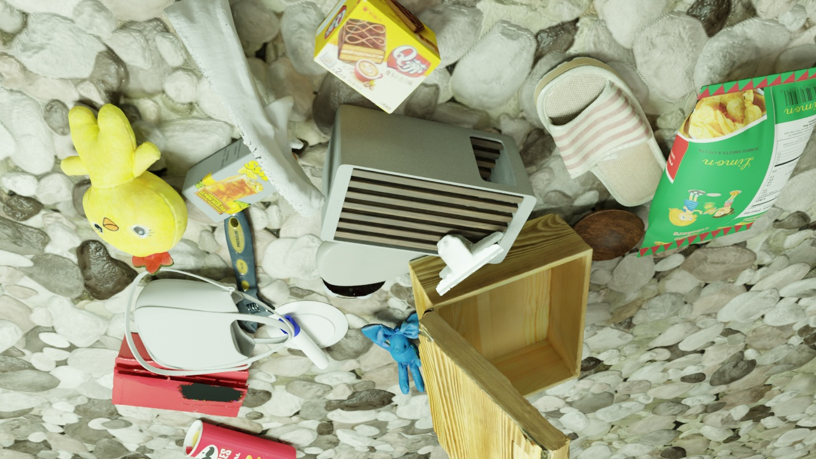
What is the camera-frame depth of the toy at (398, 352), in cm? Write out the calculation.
Edges: (386, 326), (405, 394)
Actual size across the line of sight ≈ 12.0 cm
Size in the image = √((405 − 386)² + (394 − 326)²) = 71 px
Focal length ≈ 580 px
Distance from the camera = focal length × actual size ÷ size in the image = 580 × 12.0 ÷ 71 = 98.0 cm
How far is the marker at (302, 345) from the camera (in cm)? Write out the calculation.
Edges: (281, 317), (326, 368)
Actual size across the line of sight ≈ 11.3 cm
Size in the image = √((326 − 281)² + (368 − 317)²) = 68 px
Distance from the camera = focal length × actual size ÷ size in the image = 580 × 11.3 ÷ 68 = 96.4 cm
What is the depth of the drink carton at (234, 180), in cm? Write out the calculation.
Edges: (190, 202), (258, 162)
Actual size across the line of sight ≈ 9.6 cm
Size in the image = √((258 − 190)² + (202 − 162)²) = 79 px
Distance from the camera = focal length × actual size ÷ size in the image = 580 × 9.6 ÷ 79 = 70.5 cm
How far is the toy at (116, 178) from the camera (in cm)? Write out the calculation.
Edges: (76, 106), (159, 269)
Actual size across the line of sight ≈ 21.7 cm
Size in the image = √((159 − 76)² + (269 − 106)²) = 183 px
Distance from the camera = focal length × actual size ÷ size in the image = 580 × 21.7 ÷ 183 = 68.8 cm
